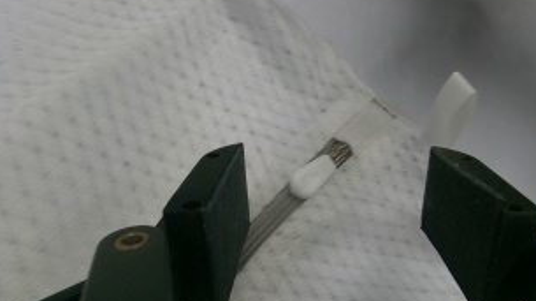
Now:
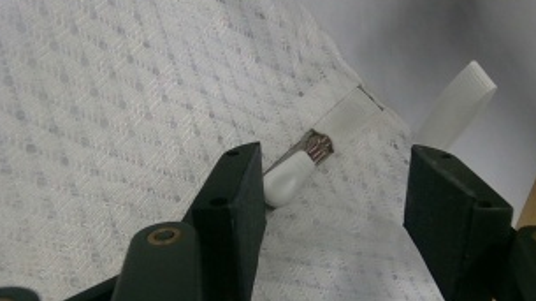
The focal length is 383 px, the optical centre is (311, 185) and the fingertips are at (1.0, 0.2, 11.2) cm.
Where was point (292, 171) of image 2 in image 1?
[316, 172]
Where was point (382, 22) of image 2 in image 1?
[393, 44]
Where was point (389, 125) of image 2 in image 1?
[401, 130]
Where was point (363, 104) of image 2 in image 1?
[377, 114]
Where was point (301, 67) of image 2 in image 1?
[323, 90]
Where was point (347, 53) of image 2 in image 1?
[362, 74]
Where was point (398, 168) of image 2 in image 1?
[408, 165]
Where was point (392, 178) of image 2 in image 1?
[403, 174]
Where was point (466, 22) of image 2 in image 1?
[478, 35]
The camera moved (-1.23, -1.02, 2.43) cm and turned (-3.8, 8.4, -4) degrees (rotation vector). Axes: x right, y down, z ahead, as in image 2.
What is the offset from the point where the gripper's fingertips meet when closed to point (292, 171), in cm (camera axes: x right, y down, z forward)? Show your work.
In image 1: (316, 172)
Lens distortion: small
Without the rotation = (316, 172) rotated by (3.8, -8.4, 4) degrees = (261, 145)
Disparity in x = 261 - 292 = -31 px
Pixels from centre = 261 - 311 = -50 px
Depth = (focal length * move right - pixels from centre * move ahead) / disparity = (383 * (-1.23) - (-50) * 2.43) / (-31) = (-471.09 - (-121.5)) / (-31) = -349.59 / (-31) = 11.3 cm
Right of the camera = (x - centre x) * depth / focal length = (292 - 311) * 11.3 / 383 = -0.6 cm
Down from the camera = (y - centre y) * depth / focal length = (171 - 185) * 11.3 / 383 = -0.4 cm
From the fingertips = (right, down, depth) - fingertips = (-0.6, -0.4, 11.3) - (1.0, 0.2, 11.2) = (-1.6, -0.6, 0.1) cm
Is that point where the fingertips would close? yes
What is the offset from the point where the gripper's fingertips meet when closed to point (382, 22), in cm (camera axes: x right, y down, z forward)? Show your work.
In image 1: (393, 44)
Lens distortion: small
Without the rotation = (393, 44) rotated by (3.8, -8.4, 4) degrees = (348, 22)
Disparity in x = 348 - 382 = -34 px
Pixels from centre = 348 - 311 = 37 px
Depth = (focal length * move right - pixels from centre * move ahead) / disparity = (383 * (-1.23) - 37 * 2.43) / (-34) = (-471.09 - 89.91) / (-34) = -561 / (-34) = 16.5 cm
Right of the camera = (x - centre x) * depth / focal length = (382 - 311) * 16.5 / 383 = 3.1 cm
Down from the camera = (y - centre y) * depth / focal length = (22 - 185) * 16.5 / 383 = -7.0 cm
From the fingertips = (right, down, depth) - fingertips = (3.1, -7.0, 16.5) - (1.0, 0.2, 11.2) = (2.1, -7.2, 5.3) cm
Is that point where the fingertips would close? no
